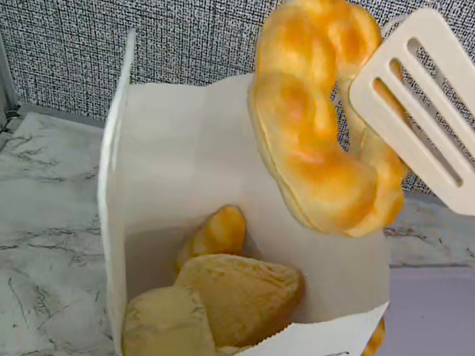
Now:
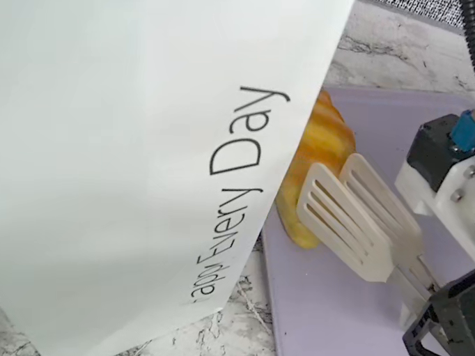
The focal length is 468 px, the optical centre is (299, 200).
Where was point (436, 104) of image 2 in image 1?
[449, 276]
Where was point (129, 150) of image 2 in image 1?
out of view
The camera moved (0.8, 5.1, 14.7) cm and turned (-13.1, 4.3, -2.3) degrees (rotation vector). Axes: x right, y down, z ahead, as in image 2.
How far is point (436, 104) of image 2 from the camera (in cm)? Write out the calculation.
Match in image 1: (449, 276)
Lens distortion: small, but non-square pixels can throw off triangulation
Depth by eye ≈ 49.8 cm
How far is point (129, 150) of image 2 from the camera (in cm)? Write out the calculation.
Match in image 1: out of view, so can't triangulate
Depth by eye ≈ 13.5 cm
